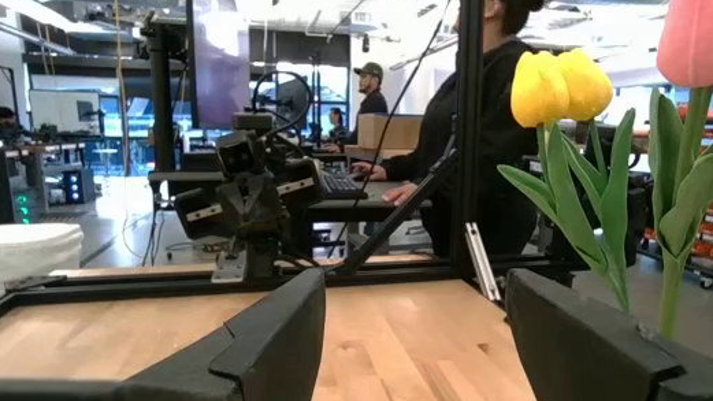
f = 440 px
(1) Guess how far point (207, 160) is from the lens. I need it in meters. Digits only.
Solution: 1.28
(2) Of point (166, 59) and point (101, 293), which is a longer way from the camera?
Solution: point (166, 59)
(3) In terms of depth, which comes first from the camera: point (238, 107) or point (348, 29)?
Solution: point (238, 107)
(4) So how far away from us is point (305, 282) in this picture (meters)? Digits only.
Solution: 0.10
